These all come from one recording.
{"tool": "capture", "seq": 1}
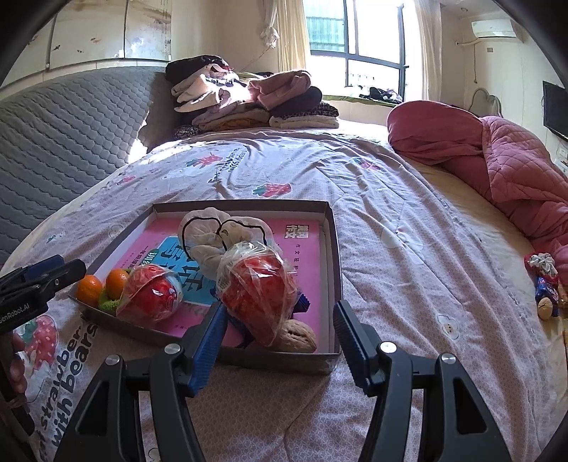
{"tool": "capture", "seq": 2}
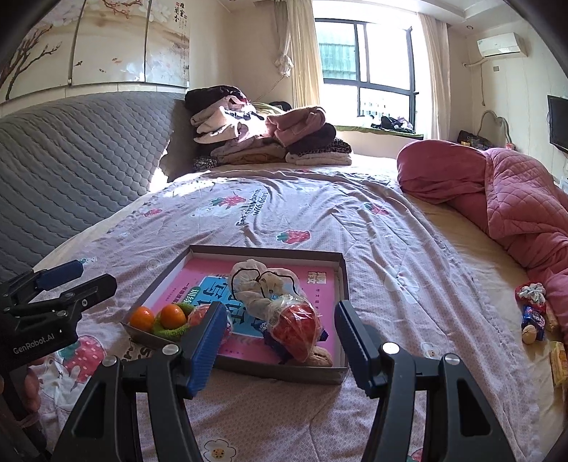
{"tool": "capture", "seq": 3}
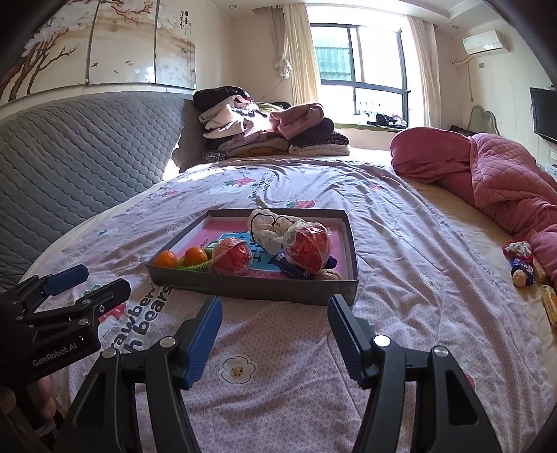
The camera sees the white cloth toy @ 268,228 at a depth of 32.8 cm.
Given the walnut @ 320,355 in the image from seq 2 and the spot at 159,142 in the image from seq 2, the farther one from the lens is the spot at 159,142 in the image from seq 2.
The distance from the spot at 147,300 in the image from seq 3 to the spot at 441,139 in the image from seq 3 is 102.9 cm.
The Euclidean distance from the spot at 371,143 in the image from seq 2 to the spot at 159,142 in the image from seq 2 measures 244.5 cm.
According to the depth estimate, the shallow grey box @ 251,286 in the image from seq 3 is 25.1 cm from the camera.
